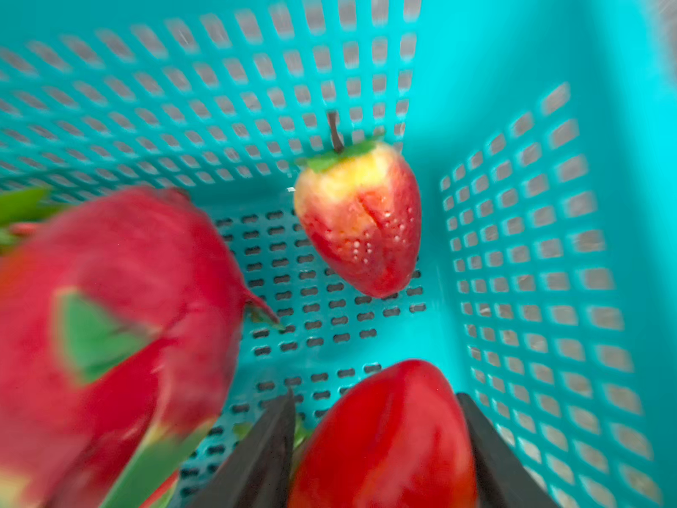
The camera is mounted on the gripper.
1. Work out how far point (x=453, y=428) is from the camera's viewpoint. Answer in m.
0.068 metres
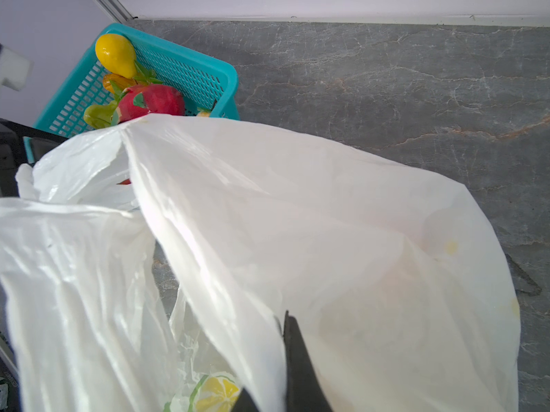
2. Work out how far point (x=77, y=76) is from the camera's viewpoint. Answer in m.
0.420 metres
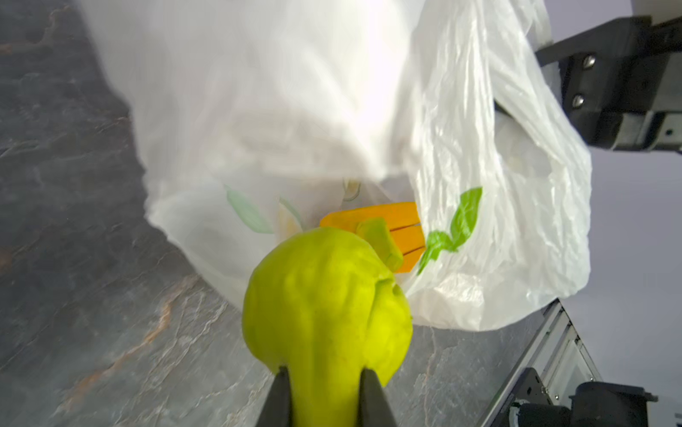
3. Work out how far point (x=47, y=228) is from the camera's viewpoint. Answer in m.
0.206 metres
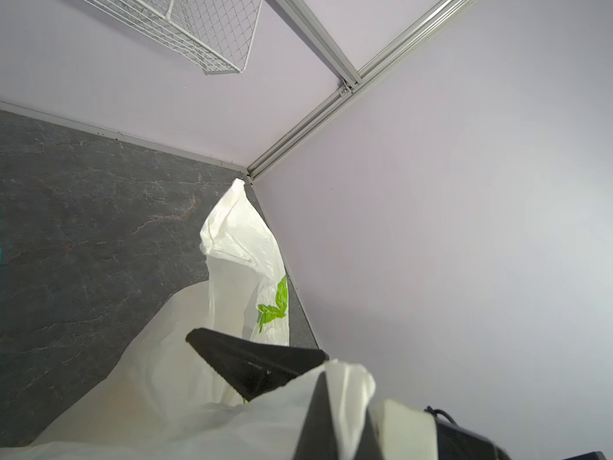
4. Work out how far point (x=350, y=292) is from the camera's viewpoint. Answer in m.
0.797 metres
